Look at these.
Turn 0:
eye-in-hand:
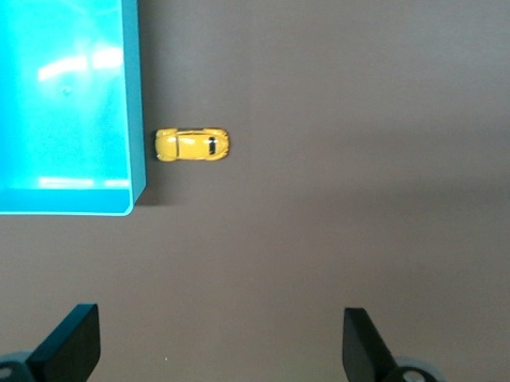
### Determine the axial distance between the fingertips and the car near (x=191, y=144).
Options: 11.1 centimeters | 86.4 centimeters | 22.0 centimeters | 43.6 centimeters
43.6 centimeters

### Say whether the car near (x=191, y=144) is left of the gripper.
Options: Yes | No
Yes

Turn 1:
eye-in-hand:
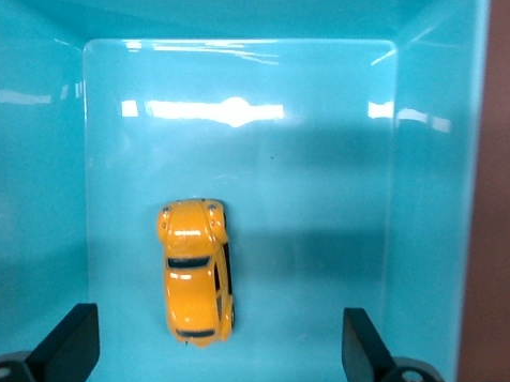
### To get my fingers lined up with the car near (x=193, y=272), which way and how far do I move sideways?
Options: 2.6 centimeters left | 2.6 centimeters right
2.6 centimeters left

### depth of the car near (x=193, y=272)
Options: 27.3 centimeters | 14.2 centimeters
27.3 centimeters

